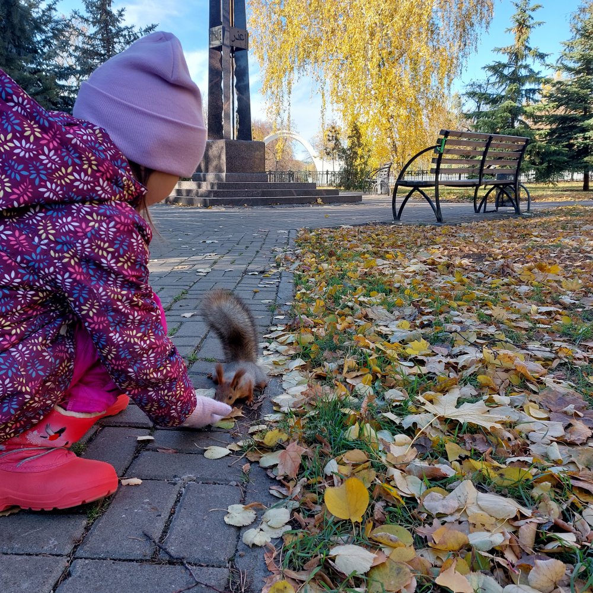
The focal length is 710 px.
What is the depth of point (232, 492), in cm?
105.8
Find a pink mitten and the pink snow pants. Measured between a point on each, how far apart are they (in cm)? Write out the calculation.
Pink mitten: pixel (206, 412), depth: about 118.0 cm
Pink snow pants: pixel (92, 375), depth: about 108.6 cm
Difference across the image: about 17.6 cm
Depth difference = 118.0 - 108.6 = 9.4 cm
Total distance = sqrt(difference across the image^2 + depth difference^2) = sqrt(17.6^2 + 9.4^2) = 20.0 cm
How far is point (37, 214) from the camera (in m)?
0.968
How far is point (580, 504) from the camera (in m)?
0.987
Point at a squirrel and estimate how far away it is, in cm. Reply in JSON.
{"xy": [233, 346], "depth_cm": 140.2}
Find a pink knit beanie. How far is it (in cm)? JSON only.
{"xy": [148, 105], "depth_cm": 104.5}
